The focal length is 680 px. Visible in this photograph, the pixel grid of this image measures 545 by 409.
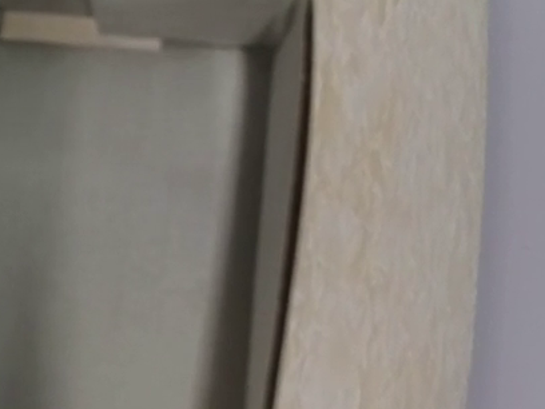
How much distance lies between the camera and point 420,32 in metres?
0.374

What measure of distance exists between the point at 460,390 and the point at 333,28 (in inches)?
12.51

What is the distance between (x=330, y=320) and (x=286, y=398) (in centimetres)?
4.4

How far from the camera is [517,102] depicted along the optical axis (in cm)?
52.0

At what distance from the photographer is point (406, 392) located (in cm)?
38.1

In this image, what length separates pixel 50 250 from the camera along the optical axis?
11.3 centimetres

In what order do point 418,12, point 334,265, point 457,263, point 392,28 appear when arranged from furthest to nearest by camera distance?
point 457,263
point 418,12
point 392,28
point 334,265

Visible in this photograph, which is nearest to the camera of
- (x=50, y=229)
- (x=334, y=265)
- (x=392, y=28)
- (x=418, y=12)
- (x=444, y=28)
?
(x=50, y=229)

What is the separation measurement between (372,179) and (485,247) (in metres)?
0.244

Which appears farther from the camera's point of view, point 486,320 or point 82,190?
point 486,320

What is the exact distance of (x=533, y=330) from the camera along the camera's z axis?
0.504 metres

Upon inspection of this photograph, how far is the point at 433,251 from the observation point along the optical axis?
409 millimetres

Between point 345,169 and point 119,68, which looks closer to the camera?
point 119,68

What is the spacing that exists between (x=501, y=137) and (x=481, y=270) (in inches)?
4.18

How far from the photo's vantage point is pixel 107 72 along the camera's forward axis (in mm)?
118

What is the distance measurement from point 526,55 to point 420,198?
0.214 meters

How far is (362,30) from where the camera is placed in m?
0.305

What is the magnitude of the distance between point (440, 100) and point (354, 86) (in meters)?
0.127

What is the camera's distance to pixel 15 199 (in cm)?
11.4

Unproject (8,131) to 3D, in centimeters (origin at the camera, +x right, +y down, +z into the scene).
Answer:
(-4.7, -1.3, 11.7)

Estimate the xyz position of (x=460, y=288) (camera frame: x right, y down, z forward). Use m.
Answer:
(0.131, 0.058, 0.468)

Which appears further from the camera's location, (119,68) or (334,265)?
(334,265)

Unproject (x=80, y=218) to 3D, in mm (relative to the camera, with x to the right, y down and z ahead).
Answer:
(-33, 2, 114)
